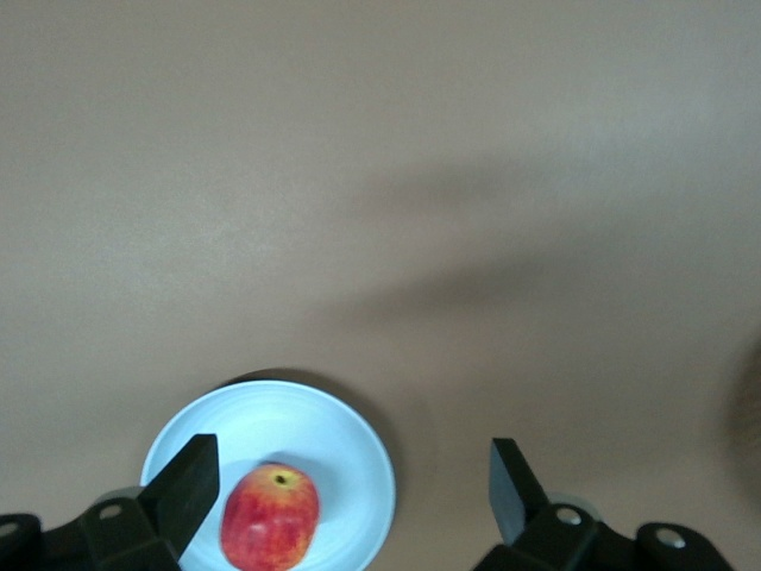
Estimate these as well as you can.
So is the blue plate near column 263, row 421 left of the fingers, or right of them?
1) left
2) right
1
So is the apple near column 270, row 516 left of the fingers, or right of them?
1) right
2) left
2
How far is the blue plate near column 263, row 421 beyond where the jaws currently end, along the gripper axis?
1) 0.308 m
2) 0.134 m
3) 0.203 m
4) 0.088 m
3
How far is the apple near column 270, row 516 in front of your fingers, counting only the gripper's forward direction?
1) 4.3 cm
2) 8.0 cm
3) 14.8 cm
3
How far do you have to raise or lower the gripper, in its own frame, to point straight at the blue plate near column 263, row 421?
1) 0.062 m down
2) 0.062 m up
1
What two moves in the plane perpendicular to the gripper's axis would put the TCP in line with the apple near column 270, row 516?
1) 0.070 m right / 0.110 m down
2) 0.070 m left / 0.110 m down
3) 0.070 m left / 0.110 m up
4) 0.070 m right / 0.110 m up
2
